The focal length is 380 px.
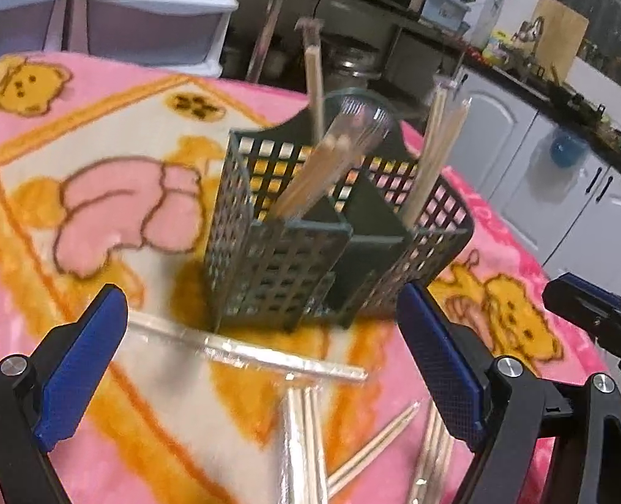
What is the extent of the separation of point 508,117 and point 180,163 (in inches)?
61.28

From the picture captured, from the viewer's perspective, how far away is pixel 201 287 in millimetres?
278

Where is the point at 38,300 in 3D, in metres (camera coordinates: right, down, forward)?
(-0.181, 0.041, 0.208)

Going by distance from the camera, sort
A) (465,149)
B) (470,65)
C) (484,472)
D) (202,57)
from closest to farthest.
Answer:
1. (484,472)
2. (202,57)
3. (470,65)
4. (465,149)

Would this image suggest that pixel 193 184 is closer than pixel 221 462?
No

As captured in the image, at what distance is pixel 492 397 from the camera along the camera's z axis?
7.8 cm

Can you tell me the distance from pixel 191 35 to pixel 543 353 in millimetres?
820

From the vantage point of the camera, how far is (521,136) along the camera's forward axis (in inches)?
56.31

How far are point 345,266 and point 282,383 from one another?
0.302 ft

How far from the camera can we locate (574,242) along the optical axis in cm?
140.6

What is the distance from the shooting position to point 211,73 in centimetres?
73.5

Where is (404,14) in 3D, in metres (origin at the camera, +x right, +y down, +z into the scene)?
(0.327, -0.735, 1.007)

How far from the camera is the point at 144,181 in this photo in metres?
0.337

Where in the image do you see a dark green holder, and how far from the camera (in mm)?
[319, 244], 218 mm

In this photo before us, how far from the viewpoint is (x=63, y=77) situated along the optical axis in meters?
0.417

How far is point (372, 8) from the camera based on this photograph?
0.852 m

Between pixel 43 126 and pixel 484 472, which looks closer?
pixel 484 472

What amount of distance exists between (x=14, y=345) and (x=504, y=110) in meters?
1.777
